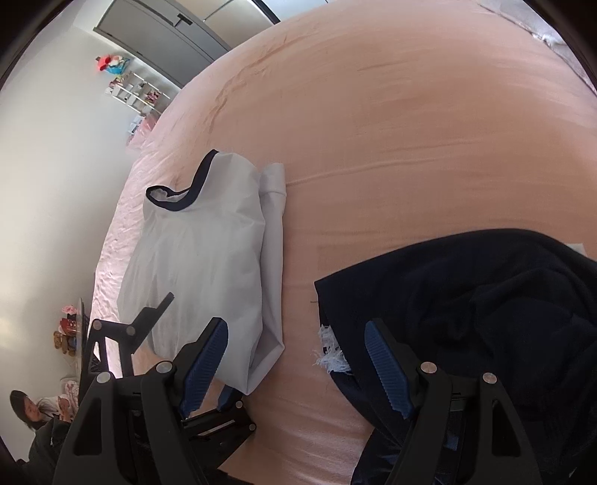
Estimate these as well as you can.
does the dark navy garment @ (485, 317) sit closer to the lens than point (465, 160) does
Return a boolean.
true
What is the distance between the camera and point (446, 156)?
It's about 133 millimeters away.
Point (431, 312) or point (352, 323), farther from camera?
Point (352, 323) sits farther back.
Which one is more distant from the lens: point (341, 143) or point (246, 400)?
Point (341, 143) is deeper.
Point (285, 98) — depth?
265 millimeters or so.
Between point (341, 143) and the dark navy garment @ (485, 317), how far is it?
~181 millimeters
